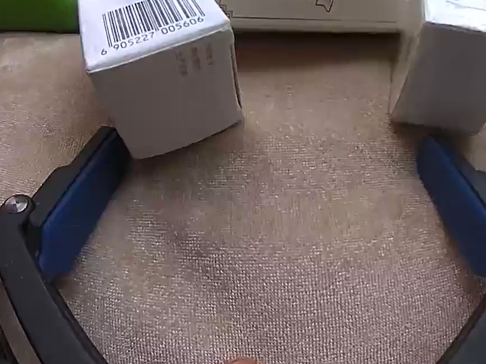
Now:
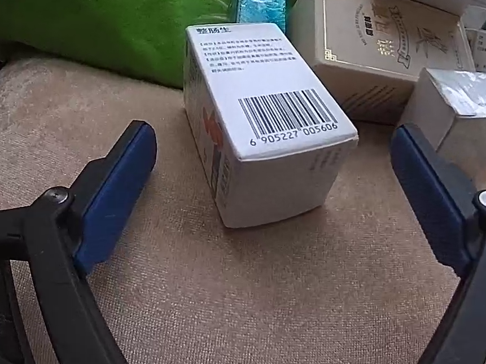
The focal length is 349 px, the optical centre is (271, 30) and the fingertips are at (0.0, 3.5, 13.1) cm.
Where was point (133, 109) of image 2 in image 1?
[58, 56]
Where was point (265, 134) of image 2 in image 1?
[118, 41]
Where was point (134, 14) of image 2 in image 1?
out of view
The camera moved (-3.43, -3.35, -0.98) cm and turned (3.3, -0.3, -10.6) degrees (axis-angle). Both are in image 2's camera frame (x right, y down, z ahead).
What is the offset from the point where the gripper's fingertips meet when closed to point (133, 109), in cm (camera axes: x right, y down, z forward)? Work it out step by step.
Match in image 1: (58, 56)
Lens distortion: too large to triangulate
Depth: about 14.5 cm
Right of the camera: about -6.2 cm
Down from the camera: about 3.6 cm
Offset = (right, down, depth) - fingertips = (-6.2, 3.6, 14.5) - (0.0, 3.5, 13.1) = (-6.2, 0.1, 1.4) cm
Is that point where the fingertips would close? no
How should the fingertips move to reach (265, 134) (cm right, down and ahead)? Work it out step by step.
Match in image 1: (118, 41)
Lens distortion: large, but it mostly cancels out here
Without the rotation = (118, 41) rotated by (-3.3, 0.3, 10.6) degrees = (119, 33)
Shift in x = 119 - 265 = -146 px
Pixels from centre = 119 - 271 = -152 px
Depth = (focal length * move right - pixels from centre * move ahead) / shift = (349 * (-3.43) - (-152) * (-0.98)) / (-146) = (-1197.07 - 148.96) / (-146) = -1346.03 / (-146) = 9.2 cm
Right of the camera = (x - centre x) * depth / focal length = (265 - 271) * 9.2 / 349 = -0.2 cm
Down from the camera = (y - centre y) * depth / focal length = (134 - 30) * 9.2 / 349 = 2.7 cm
Offset = (right, down, depth) - fingertips = (-0.2, 2.7, 9.2) - (0.0, 3.5, 13.1) = (-0.2, -0.8, -3.9) cm
Is that point where the fingertips would close? maybe
